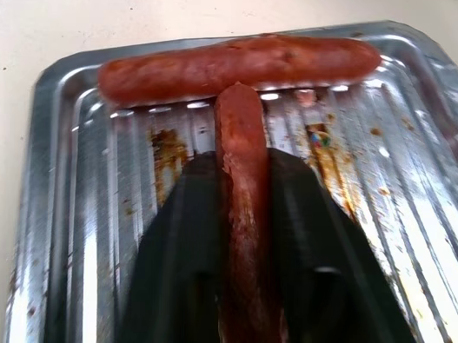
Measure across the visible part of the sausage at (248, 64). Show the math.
Physical size: about 10.1 cm
Opposite edges: (98, 81), (377, 51)
Apparent size = sqrt((377 - 98)^2 + (81 - 51)^2) = 281 px
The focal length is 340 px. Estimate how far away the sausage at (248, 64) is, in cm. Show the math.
Depth = focal length * physical size / apparent size = 340 * 10.1 / 281 = 12.2 cm
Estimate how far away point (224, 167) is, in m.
0.088
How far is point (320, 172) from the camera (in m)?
0.115
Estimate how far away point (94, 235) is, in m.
0.103
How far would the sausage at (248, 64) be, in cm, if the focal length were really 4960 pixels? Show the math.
Depth = focal length * physical size / apparent size = 4960 * 10.1 / 281 = 178.3 cm
